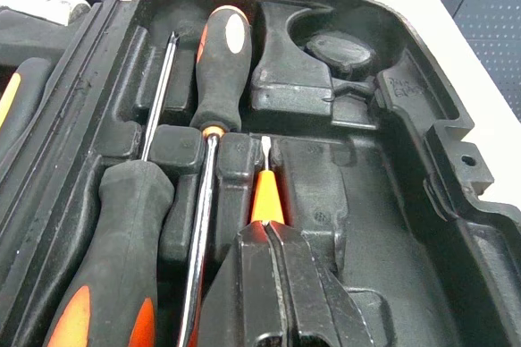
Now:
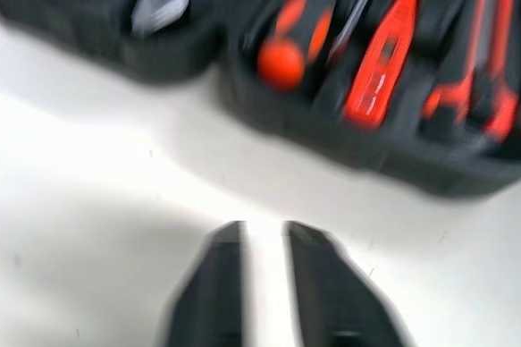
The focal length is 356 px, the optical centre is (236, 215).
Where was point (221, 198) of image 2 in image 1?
out of view
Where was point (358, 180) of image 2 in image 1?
out of view
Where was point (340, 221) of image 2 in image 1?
out of view
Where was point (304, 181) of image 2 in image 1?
out of view
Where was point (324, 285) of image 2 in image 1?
on the gripper
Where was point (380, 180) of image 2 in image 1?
out of view
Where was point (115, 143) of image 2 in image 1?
out of view
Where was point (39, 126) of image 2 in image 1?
out of view
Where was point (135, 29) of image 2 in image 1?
out of view
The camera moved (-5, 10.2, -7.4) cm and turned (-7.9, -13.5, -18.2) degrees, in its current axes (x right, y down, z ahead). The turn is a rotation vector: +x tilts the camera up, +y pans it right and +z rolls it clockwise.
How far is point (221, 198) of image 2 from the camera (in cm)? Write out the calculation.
In image 1: out of view, so can't triangulate
Depth by eye ≈ 13.9 cm
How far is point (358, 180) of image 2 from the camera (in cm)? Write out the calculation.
In image 1: out of view, so can't triangulate
Depth by eye ≈ 14.5 cm
